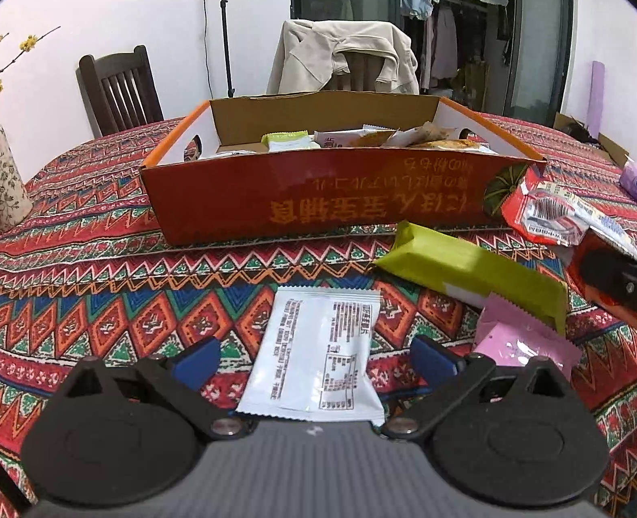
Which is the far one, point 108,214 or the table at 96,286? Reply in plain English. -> Between point 108,214 and the table at 96,286, the more distant from the lens is point 108,214.
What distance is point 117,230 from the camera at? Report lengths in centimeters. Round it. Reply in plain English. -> The depth of point 117,230 is 24 cm.
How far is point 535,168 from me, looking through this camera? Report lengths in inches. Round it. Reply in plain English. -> Relative to the camera, point 535,168 sits at a depth of 7 in.
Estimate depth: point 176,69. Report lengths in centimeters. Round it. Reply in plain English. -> Point 176,69 has a depth from the camera of 107 cm.
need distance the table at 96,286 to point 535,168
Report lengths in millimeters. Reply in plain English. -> The table at 96,286 and point 535,168 sit about 338 mm from each other.
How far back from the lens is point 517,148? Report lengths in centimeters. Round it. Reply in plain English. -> In camera coordinates, point 517,148 has a depth of 23 cm.
